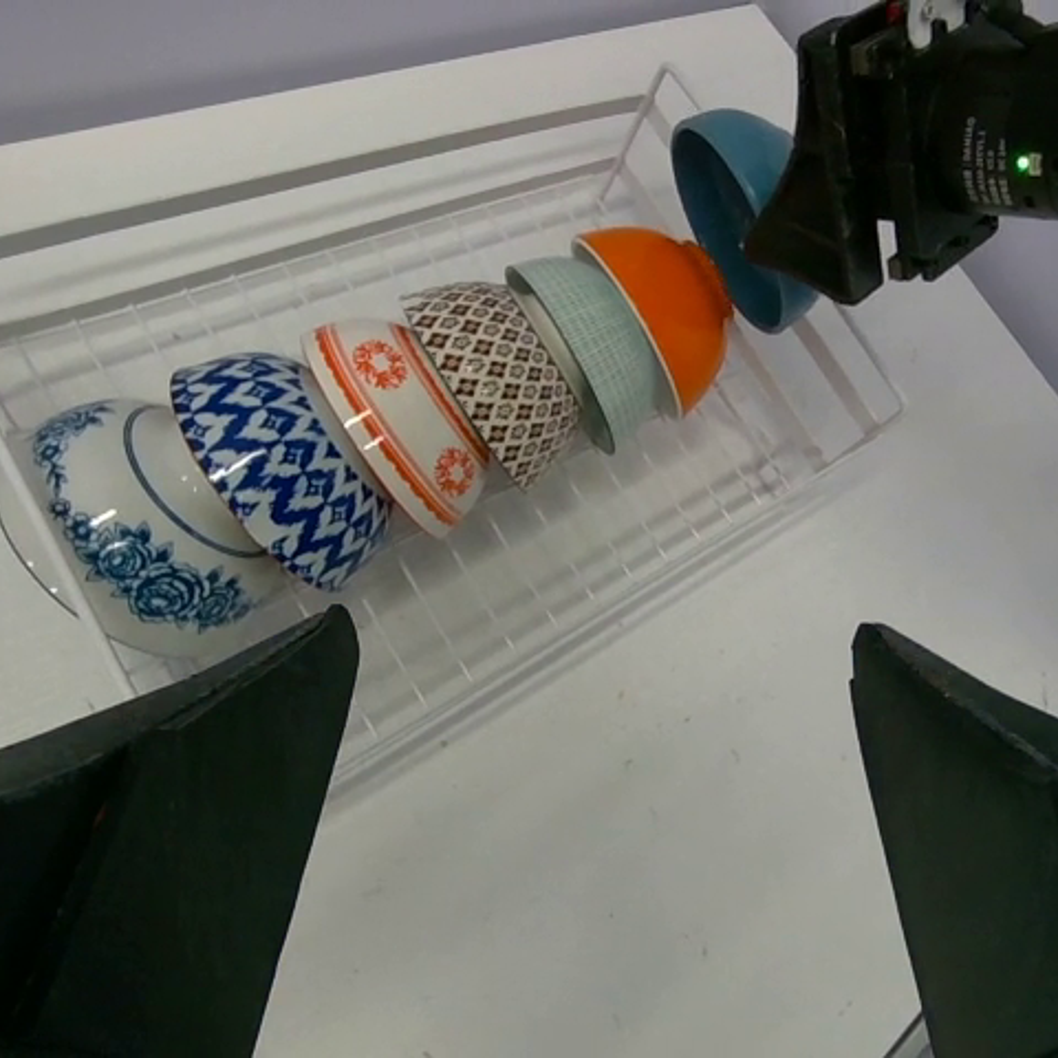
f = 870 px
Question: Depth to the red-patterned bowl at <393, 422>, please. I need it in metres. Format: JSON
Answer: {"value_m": 0.364}

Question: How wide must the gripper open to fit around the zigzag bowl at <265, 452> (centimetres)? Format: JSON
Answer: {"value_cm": 4.8}

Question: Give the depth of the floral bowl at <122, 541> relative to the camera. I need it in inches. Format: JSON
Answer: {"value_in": 12.3}

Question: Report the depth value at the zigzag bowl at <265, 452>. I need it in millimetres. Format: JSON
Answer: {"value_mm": 335}

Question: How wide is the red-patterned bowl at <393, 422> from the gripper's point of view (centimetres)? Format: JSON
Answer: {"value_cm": 4.6}

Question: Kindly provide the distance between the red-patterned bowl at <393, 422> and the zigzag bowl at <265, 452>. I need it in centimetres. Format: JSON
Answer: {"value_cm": 5.3}

